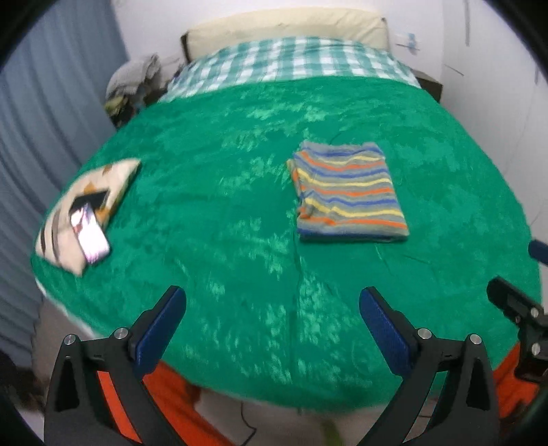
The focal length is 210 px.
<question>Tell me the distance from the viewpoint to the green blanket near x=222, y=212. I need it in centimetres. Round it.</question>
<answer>About 41 cm from the camera.</answer>
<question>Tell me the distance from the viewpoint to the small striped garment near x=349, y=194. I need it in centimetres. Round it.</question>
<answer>About 39 cm from the camera.</answer>
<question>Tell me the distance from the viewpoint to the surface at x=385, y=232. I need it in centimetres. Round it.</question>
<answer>About 31 cm from the camera.</answer>
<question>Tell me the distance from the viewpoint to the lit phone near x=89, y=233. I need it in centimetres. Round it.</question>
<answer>About 39 cm from the camera.</answer>
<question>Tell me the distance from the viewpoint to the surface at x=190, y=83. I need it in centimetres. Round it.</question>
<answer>About 125 cm from the camera.</answer>
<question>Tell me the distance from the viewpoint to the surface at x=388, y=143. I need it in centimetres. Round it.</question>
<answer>About 47 cm from the camera.</answer>
